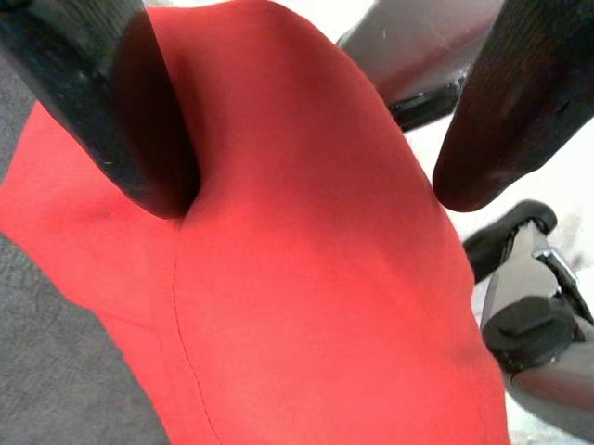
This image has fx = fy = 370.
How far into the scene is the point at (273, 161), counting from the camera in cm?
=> Approx. 7.8 centimeters.
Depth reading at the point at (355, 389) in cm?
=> Approx. 7.6 centimeters.
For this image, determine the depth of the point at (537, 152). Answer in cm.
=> Approx. 6.9 centimeters.
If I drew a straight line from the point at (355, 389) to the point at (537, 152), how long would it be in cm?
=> Approx. 5.9 centimeters.
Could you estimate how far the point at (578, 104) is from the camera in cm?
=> Approx. 5.9 centimeters.
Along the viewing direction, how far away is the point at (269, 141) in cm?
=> Approx. 7.9 centimeters.
